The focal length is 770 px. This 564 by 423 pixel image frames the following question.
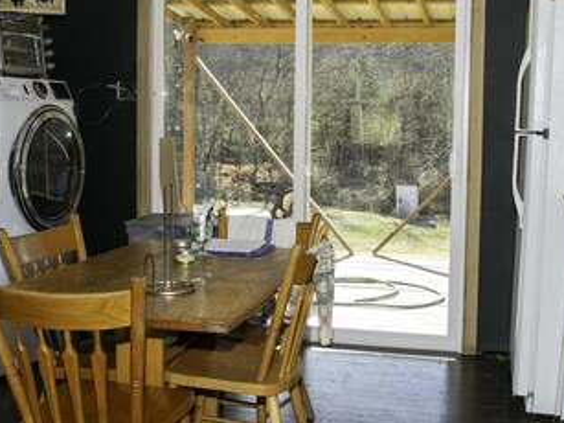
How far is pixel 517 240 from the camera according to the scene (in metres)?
3.79

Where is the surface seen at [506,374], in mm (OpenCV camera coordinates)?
(1127, 816, 3848)

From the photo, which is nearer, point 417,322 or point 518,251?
point 518,251

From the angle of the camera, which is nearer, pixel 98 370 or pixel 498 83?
pixel 98 370

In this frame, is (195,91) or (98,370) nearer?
(98,370)

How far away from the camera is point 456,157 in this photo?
4103 millimetres

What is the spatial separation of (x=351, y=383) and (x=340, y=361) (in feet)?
1.08

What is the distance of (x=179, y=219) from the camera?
13.1 ft

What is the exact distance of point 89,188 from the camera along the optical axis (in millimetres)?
4698

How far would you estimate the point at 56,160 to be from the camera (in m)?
4.04

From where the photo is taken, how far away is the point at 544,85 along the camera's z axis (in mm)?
3195

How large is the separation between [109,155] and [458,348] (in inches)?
90.5

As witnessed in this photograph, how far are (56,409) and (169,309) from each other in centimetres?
37

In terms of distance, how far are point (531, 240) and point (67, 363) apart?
6.75 ft

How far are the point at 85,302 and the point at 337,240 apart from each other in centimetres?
286

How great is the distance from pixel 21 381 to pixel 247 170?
2.60 metres

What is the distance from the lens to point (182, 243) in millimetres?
2984

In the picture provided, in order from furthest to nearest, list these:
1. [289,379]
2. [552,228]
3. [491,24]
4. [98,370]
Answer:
[491,24] > [552,228] > [289,379] > [98,370]

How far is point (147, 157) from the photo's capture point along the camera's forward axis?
179 inches

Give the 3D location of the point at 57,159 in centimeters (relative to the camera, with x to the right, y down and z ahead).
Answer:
(-114, -27, 405)

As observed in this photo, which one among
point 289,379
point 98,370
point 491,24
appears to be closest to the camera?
point 98,370

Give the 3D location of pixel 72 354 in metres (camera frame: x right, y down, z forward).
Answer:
(-0.51, 0.35, 1.97)

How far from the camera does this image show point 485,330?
4.17 metres
